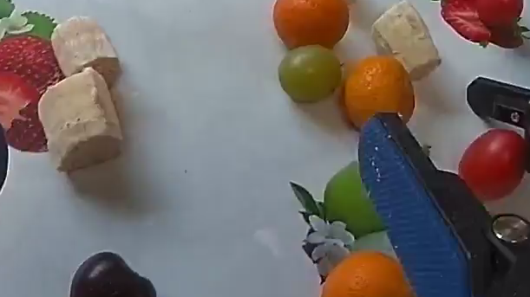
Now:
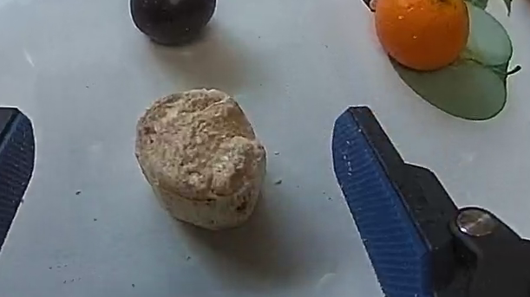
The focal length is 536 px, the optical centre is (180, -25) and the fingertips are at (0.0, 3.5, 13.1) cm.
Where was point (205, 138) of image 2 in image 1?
out of view
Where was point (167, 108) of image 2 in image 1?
out of view
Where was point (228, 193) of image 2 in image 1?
out of view
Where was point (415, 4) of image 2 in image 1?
[365, 284]
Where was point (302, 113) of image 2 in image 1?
out of view
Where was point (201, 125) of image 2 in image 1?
out of view
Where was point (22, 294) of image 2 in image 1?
out of view
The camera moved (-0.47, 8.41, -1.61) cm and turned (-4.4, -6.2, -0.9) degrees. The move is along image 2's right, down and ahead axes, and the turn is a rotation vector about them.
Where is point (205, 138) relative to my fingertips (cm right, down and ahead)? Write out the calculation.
Match in image 1: out of view, so can't triangulate
Depth by eye ≈ 13.2 cm
Right of the camera = (x − centre x) × depth / focal length = (205 − 180) × 13.2 / 536 = 0.6 cm
Down from the camera = (y − centre y) × depth / focal length = (138 − (-25)) × 13.2 / 536 = 4.0 cm
From the fingertips = (right, down, depth) − fingertips = (0.6, 4.0, 13.2) − (0.0, 3.5, 13.1) = (0.6, 0.5, 0.1) cm
Is that point where the fingertips would close? yes
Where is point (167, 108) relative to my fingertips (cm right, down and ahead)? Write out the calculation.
Match in image 1: out of view, so can't triangulate
Depth by eye ≈ 13.9 cm
Right of the camera = (x − centre x) × depth / focal length = (167 − 180) × 13.9 / 536 = -0.3 cm
Down from the camera = (y − centre y) × depth / focal length = (108 − (-25)) × 13.9 / 536 = 3.4 cm
From the fingertips = (right, down, depth) − fingertips = (-0.3, 3.4, 13.9) − (0.0, 3.5, 13.1) = (-0.3, -0.1, 0.8) cm
Is that point where the fingertips would close? maybe
